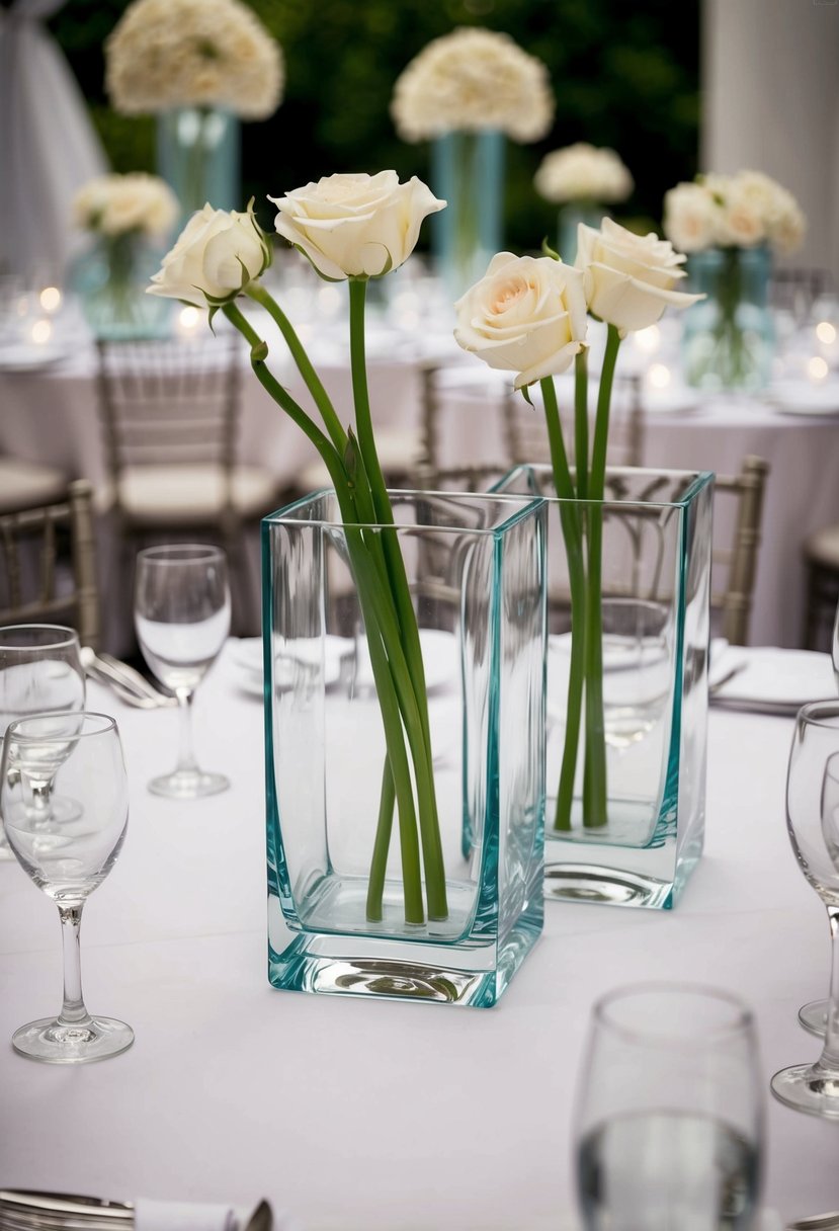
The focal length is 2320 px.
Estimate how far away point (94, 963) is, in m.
1.659
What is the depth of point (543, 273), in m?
1.552
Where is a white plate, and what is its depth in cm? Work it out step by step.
Pixel: (776, 674)
Opposite edges: (714, 671), (833, 678)
Apparent size = sqrt((833 - 714)^2 + (678 - 671)^2) = 119 px
Physical size: about 11.2 cm
Distance = focal length * physical size / apparent size = 2320 * 11.2 / 119 = 218.4 cm
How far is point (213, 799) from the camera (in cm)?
192.2
